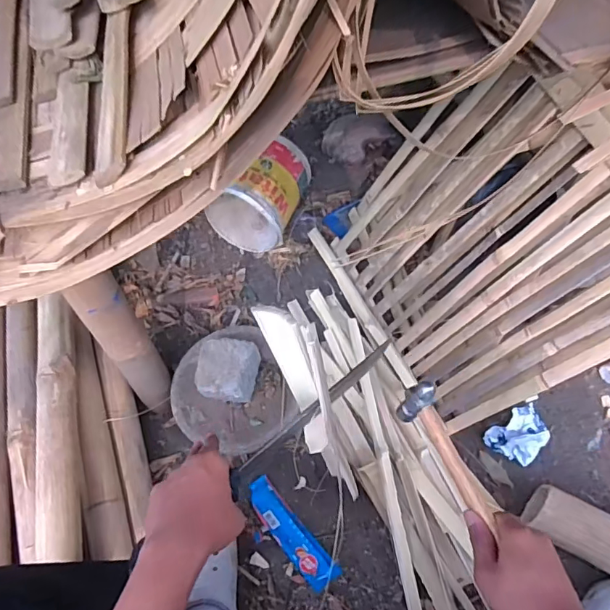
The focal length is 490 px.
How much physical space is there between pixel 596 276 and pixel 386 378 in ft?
1.209

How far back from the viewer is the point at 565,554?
0.752 metres

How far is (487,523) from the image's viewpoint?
465 millimetres

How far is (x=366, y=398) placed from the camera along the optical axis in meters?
0.869

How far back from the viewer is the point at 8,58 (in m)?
0.405

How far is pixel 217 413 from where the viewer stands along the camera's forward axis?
2.925 feet

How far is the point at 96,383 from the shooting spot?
0.885 metres

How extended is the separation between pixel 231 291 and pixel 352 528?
1.788 feet

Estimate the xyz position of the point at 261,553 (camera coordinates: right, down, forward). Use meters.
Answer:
(-0.074, 0.422, 0.792)

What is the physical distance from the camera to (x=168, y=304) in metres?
1.059

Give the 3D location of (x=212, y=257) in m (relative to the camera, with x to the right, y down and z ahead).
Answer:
(-0.212, -0.105, 1.127)

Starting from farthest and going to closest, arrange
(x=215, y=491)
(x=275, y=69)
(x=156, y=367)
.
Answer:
(x=156, y=367) > (x=215, y=491) > (x=275, y=69)

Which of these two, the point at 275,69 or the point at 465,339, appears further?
the point at 465,339

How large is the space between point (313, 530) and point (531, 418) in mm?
425

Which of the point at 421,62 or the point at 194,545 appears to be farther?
the point at 421,62

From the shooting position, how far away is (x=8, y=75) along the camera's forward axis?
0.392 meters

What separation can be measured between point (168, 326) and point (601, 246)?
79.4 centimetres

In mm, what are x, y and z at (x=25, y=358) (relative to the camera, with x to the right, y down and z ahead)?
(-501, 97, 857)

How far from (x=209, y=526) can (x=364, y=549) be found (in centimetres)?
48.3

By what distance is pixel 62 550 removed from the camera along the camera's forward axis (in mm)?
648

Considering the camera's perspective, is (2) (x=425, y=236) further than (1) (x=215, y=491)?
Yes

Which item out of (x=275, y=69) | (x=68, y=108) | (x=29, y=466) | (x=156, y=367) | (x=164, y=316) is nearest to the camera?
(x=275, y=69)

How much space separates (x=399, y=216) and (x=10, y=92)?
0.686 meters
